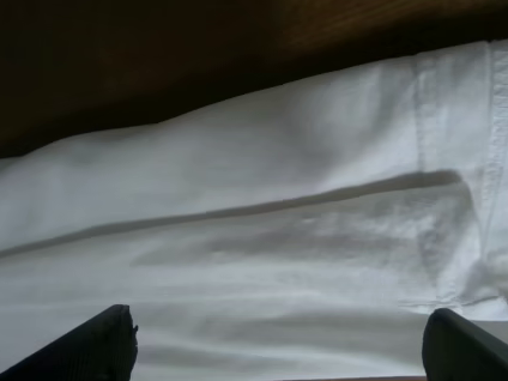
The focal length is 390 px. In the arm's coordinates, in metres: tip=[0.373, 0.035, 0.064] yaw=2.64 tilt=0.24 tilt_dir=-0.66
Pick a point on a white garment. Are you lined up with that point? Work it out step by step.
White garment: at (339, 204)
Going straight down, the gripper lands at: (315, 221)
Gap right in the picture ≈ 0.008 m
Gap up in the picture ≈ 0.007 m
Picture right, in the arm's axes = (cos(yaw), sin(yaw)) = (cos(2.64), sin(2.64)) = (-0.877, 0.481)
Picture up, in the arm's axes = (-sin(yaw), cos(yaw)) = (-0.481, -0.877)
Move = gap right × picture right + gap up × picture up = 0.008 × (-0.877, 0.481) + 0.007 × (-0.481, -0.877) = (-0.010, -0.002) m
Target = tip + move = (0.373, 0.035) + (-0.010, -0.002) = (0.363, 0.033) m
Length of the move = √((-0.010)² + (-0.002)²) = 0.010 m
Lined up (within 0.02 m)? 0.010 < 0.02, so yes
